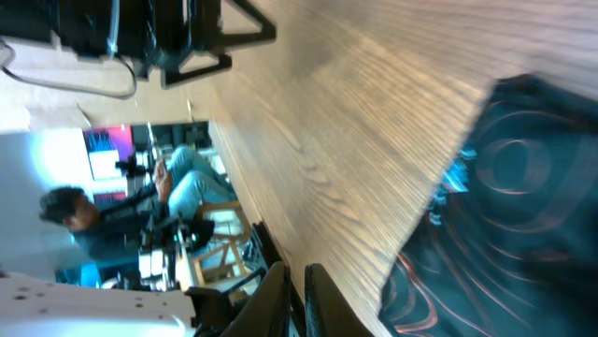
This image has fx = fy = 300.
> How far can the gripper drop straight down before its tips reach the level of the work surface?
161 mm
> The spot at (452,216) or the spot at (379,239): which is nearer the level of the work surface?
the spot at (379,239)
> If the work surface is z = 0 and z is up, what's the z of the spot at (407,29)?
0 mm
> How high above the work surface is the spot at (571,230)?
30 mm
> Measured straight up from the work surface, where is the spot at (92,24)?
218 mm
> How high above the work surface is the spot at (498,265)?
30 mm
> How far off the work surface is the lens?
203 mm
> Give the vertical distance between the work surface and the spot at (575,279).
30 mm
